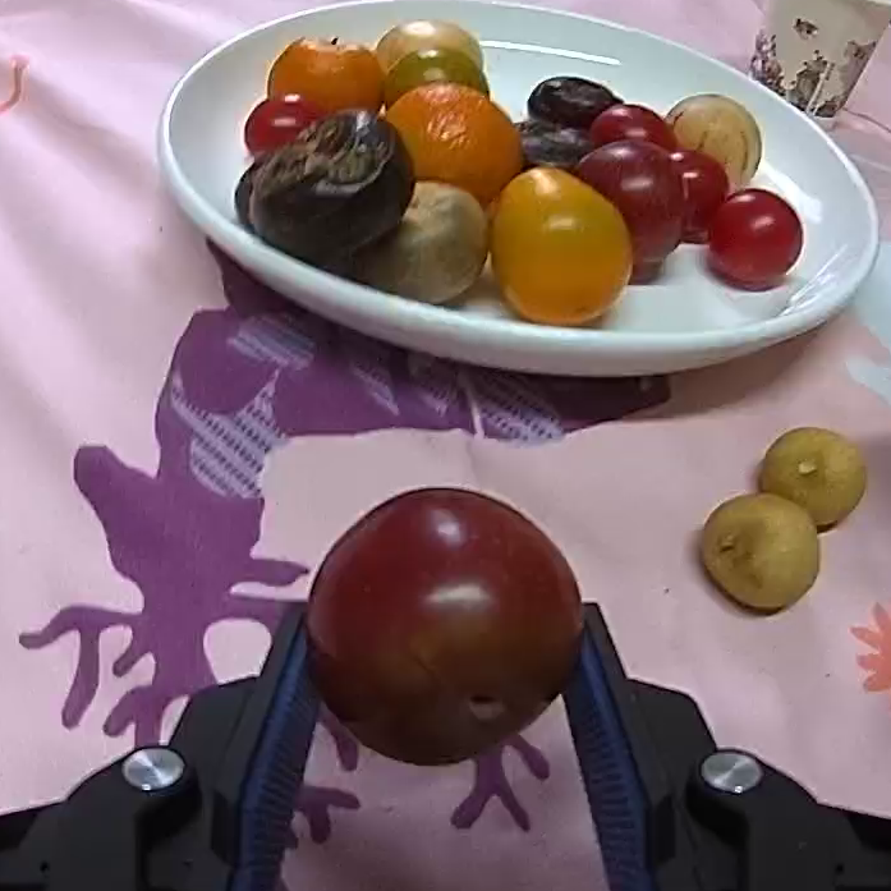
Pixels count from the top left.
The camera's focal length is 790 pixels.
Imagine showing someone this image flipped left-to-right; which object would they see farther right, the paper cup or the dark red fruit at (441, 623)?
The dark red fruit.
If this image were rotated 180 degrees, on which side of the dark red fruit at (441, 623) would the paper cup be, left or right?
Left.
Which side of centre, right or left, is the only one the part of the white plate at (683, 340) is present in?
Right.
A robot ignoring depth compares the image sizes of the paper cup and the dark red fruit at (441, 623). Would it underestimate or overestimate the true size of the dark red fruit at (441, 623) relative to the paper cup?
Overestimate.
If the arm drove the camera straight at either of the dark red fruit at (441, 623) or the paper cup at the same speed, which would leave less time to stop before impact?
The dark red fruit.
